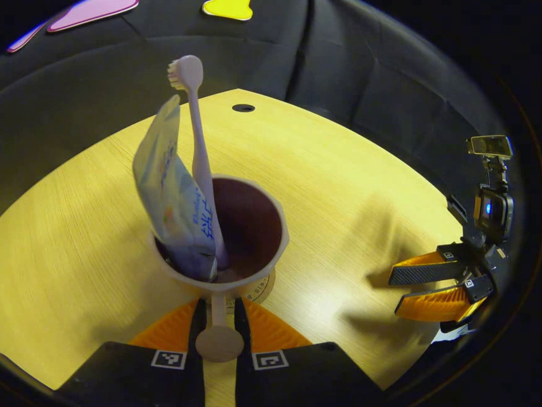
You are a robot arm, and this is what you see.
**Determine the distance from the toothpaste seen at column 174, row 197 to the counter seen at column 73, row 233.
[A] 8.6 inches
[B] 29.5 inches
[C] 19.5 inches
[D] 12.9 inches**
A

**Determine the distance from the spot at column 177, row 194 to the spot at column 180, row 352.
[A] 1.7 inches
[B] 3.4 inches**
B

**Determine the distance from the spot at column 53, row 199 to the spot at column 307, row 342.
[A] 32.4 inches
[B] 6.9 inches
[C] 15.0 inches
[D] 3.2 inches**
C

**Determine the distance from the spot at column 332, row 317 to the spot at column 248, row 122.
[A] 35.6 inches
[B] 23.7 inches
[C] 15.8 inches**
C

